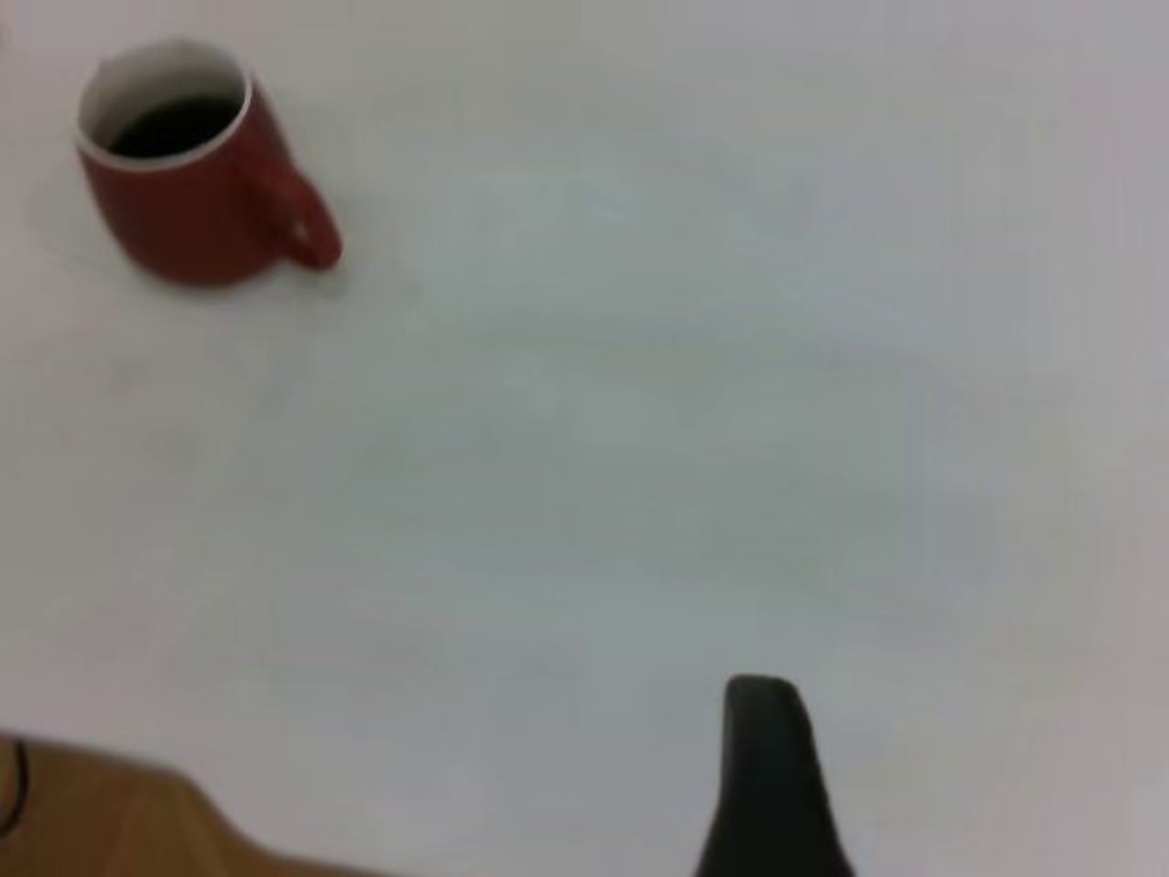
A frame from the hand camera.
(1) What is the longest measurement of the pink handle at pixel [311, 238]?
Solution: 5.6 cm
